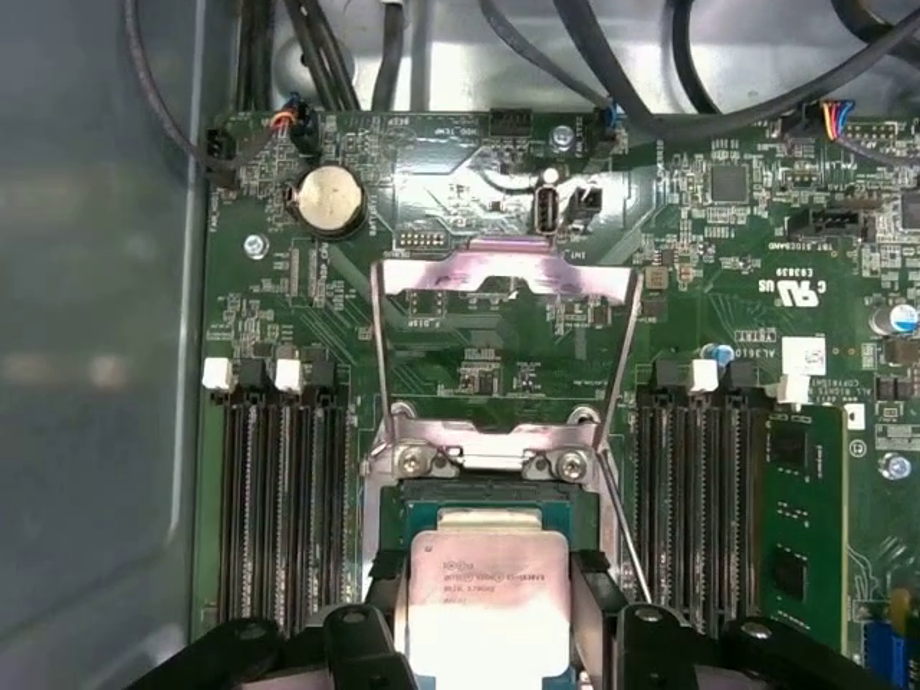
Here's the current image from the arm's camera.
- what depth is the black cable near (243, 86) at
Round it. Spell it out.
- nineteen centimetres
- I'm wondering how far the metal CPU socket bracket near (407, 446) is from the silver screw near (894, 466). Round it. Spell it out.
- fourteen centimetres
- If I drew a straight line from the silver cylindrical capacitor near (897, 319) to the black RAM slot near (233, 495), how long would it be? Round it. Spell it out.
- twenty centimetres
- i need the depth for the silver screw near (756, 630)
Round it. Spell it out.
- eleven centimetres
